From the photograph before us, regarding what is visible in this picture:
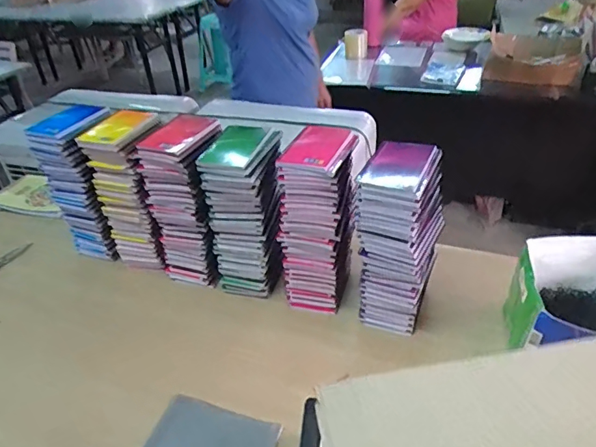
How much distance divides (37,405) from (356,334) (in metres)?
0.56

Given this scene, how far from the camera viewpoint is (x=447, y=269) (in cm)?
94.8

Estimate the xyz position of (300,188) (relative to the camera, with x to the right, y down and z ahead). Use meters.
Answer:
(0.004, -0.055, 0.771)

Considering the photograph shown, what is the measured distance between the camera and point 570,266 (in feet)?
2.81

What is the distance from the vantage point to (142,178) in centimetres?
88.4

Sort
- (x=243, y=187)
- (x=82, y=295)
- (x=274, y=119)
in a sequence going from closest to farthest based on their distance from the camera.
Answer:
1. (x=243, y=187)
2. (x=82, y=295)
3. (x=274, y=119)

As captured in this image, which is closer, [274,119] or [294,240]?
[294,240]

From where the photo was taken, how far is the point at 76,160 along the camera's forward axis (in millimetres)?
933

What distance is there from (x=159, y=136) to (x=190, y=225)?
0.17 metres

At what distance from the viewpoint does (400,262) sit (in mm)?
770

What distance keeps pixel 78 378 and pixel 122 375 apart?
0.08 metres

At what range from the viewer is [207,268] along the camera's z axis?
96.9 centimetres

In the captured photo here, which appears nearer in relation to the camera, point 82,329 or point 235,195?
point 235,195

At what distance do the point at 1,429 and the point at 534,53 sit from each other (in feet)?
8.47

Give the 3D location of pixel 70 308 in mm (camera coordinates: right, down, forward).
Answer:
(-458, 171, 981)

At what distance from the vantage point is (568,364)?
0.41 meters

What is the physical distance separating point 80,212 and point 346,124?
0.71 meters

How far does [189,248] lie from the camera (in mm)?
950

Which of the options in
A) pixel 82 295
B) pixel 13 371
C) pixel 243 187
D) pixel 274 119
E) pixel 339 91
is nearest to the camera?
pixel 243 187

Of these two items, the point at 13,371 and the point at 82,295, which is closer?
the point at 13,371

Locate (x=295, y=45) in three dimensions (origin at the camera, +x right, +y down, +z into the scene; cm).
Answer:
(-1.2, -73.1, 200.1)

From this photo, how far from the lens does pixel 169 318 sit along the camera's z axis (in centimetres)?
95.6

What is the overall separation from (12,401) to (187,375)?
11.78 inches
